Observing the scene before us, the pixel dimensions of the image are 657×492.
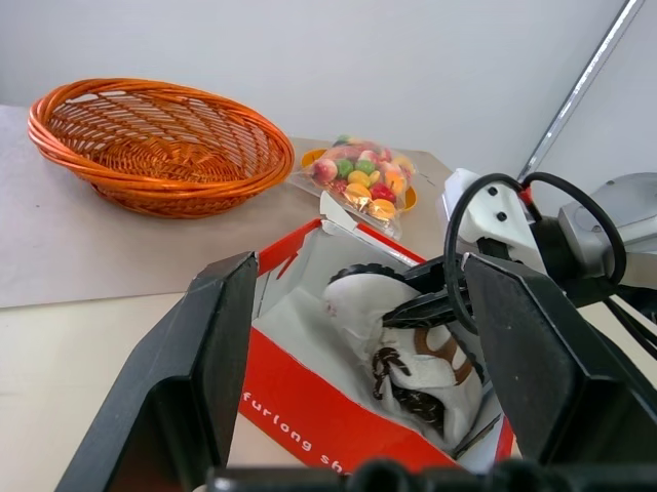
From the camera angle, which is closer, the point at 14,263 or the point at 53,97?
the point at 14,263

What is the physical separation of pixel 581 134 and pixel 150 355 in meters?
1.213

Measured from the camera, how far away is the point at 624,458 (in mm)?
60

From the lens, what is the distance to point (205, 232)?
42.8 cm

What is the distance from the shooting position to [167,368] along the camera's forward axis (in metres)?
0.061

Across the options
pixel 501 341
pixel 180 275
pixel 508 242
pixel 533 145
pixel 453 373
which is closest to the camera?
pixel 501 341

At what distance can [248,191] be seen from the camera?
406mm

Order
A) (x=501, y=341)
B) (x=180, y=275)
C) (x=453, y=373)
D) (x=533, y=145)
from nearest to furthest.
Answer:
(x=501, y=341)
(x=453, y=373)
(x=180, y=275)
(x=533, y=145)

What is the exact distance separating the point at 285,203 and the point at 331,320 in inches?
8.71

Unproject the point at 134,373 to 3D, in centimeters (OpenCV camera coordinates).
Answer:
(-3.0, 2.0, 6.2)

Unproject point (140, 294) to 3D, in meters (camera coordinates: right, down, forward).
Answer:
(-0.155, 0.039, 0.334)

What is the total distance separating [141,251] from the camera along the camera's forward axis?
377 mm

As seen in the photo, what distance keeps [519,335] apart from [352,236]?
26.8 centimetres

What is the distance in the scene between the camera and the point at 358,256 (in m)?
0.346

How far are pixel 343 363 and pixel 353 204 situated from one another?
258mm

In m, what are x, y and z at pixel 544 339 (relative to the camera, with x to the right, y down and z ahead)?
(0.037, 0.016, 0.068)

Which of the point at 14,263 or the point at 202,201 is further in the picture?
the point at 202,201

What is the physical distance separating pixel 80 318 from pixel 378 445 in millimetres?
234

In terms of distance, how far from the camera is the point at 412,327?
279 mm

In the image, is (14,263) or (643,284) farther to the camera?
(14,263)

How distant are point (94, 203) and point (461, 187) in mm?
367

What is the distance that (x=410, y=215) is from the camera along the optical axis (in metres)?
0.604

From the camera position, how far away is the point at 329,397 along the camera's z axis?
0.731 feet
